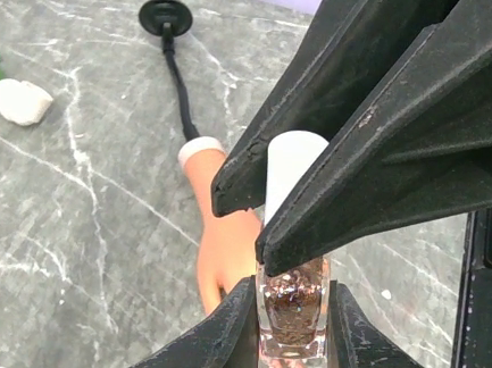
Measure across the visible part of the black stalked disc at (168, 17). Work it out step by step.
Actual size ≈ 6.5 cm
Opposite edges: (139, 17), (192, 17)
Size in the image = 192 − 139 = 53 px
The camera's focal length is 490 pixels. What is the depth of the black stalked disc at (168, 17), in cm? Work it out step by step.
Depth = focal length × actual size ÷ size in the image = 490 × 6.5 ÷ 53 = 60.1 cm
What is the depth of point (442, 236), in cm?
53.9
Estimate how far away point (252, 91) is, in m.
0.627
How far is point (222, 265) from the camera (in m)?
0.451
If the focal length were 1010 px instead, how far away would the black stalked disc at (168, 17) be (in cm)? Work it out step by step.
Depth = focal length × actual size ÷ size in the image = 1010 × 6.5 ÷ 53 = 123.9 cm
